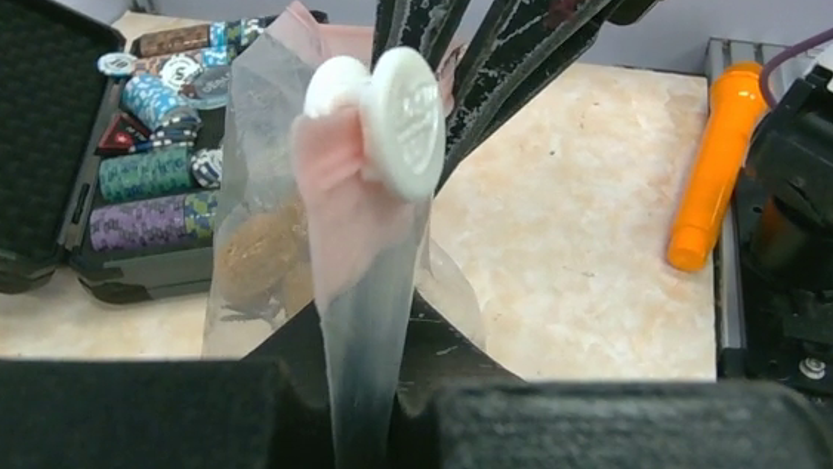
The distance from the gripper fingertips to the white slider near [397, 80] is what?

3.1 inches

